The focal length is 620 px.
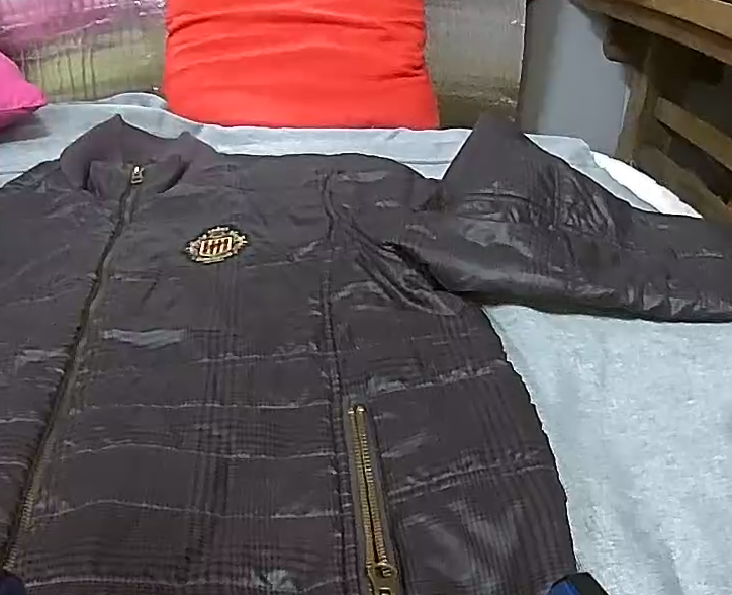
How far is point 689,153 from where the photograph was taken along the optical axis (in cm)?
106.5

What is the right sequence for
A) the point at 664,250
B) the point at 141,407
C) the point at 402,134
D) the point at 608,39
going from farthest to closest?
the point at 608,39
the point at 402,134
the point at 664,250
the point at 141,407

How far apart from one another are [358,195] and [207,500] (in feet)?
1.069

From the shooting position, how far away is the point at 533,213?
45.8cm

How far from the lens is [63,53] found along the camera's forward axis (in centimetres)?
99.5

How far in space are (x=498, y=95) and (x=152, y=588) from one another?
1.057 m

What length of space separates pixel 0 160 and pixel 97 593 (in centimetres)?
55.0

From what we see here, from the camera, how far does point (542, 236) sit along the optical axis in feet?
1.457

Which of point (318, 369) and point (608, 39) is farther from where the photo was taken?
point (608, 39)

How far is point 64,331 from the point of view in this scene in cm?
38.5

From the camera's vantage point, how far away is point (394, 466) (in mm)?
292

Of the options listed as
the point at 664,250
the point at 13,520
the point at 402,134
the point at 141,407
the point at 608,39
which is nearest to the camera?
the point at 13,520

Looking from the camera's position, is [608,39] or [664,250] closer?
[664,250]

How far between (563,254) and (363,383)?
0.193 metres

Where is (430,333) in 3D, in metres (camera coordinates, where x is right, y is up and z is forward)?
(0.039, -0.021, 0.381)

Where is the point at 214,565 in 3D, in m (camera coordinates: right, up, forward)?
(-0.061, -0.110, 0.235)

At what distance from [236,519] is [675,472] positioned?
0.783ft

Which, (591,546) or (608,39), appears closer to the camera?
(591,546)

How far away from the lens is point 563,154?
2.412 feet

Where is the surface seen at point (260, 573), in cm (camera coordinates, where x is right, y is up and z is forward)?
(-4.1, -11.2, 23.4)

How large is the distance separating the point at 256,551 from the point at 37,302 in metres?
0.286

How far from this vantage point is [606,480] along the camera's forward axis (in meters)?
0.306

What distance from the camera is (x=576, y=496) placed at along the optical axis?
296 mm
